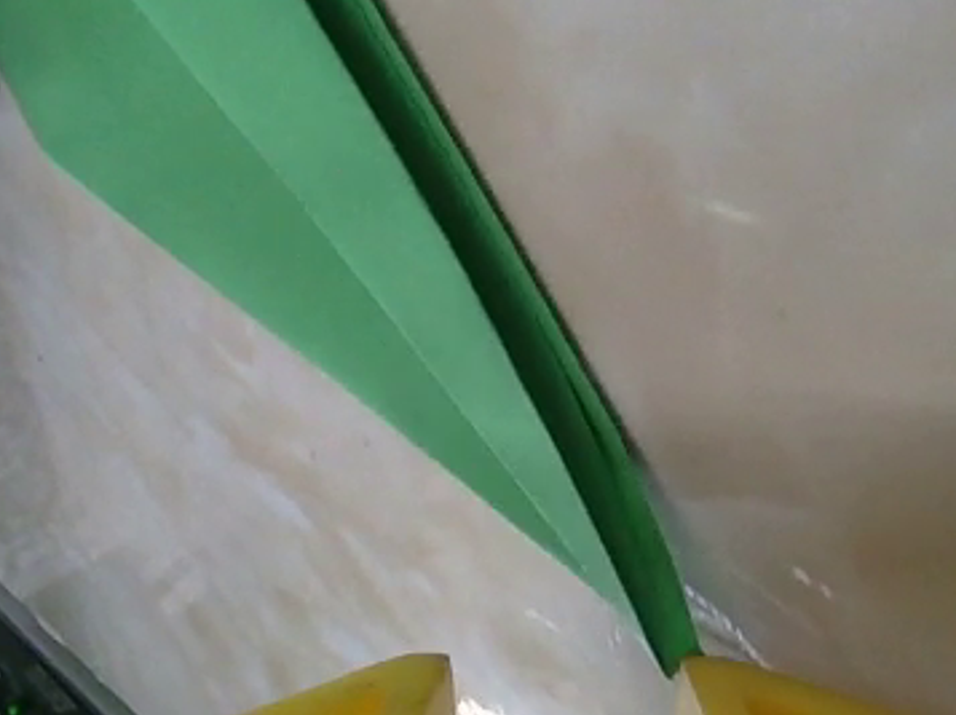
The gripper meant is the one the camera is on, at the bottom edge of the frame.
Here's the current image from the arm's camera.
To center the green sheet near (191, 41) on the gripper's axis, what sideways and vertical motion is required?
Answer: 0.042 metres to the left, 0.048 metres up.
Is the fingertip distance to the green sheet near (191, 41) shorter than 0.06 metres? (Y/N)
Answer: N.
